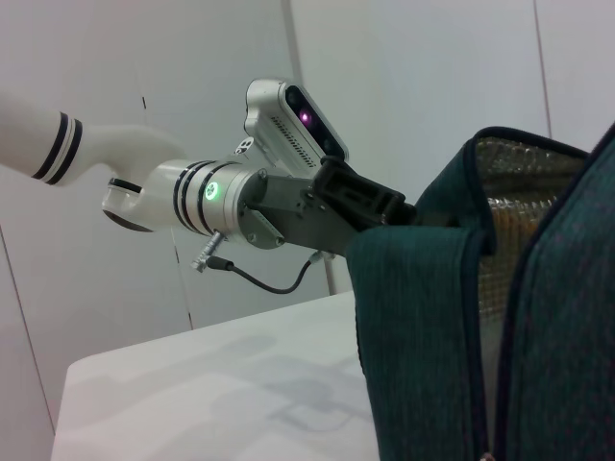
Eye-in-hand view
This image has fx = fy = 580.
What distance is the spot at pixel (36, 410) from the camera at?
142.7 cm.
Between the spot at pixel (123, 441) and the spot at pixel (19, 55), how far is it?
112.9 cm.
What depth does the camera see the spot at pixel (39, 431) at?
143.9 cm.
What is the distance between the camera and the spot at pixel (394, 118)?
96.2 cm.
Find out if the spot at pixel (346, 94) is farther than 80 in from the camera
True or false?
False.
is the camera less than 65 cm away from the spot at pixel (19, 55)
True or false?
False.
